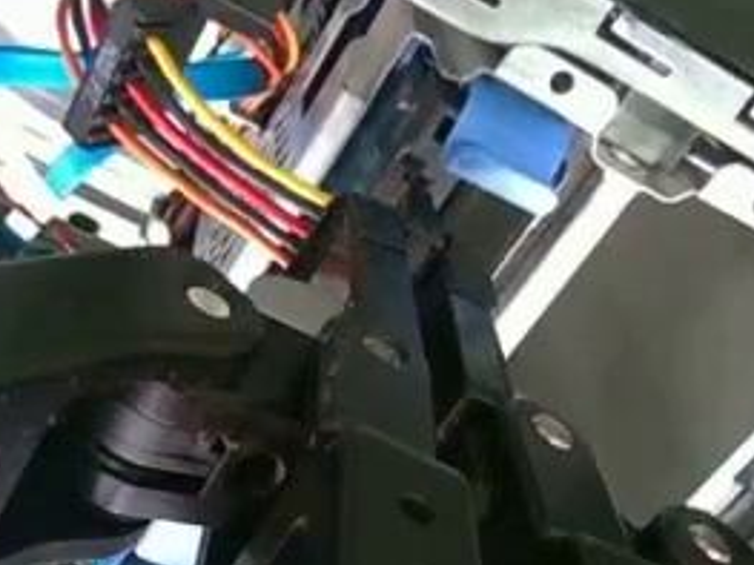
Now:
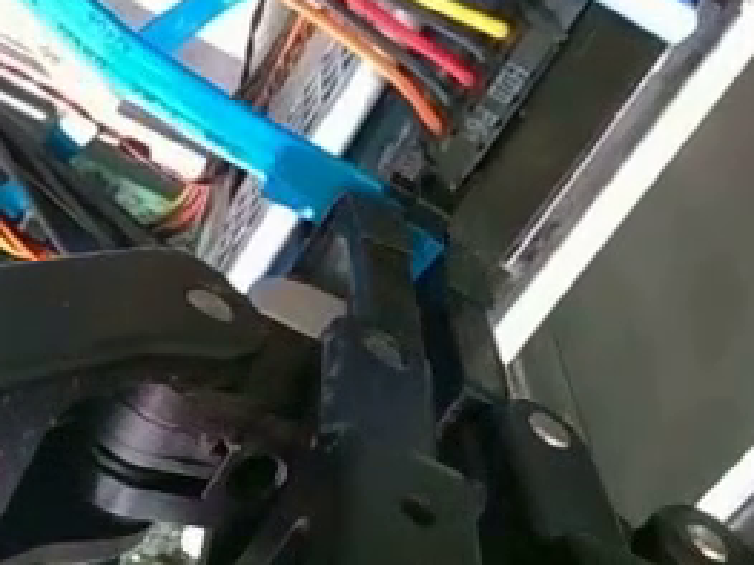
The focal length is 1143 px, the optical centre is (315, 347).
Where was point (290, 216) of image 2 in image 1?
hidden
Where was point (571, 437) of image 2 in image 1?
on the gripper
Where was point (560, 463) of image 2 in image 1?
on the gripper
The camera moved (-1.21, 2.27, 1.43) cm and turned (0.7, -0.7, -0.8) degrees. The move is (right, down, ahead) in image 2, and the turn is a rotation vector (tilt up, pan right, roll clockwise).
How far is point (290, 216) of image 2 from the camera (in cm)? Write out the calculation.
In image 1: hidden, so can't triangulate
Depth by eye ≈ 17.4 cm
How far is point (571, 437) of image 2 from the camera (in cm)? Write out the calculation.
In image 1: it moves with the camera, so can't triangulate
Depth by eye ≈ 12.7 cm
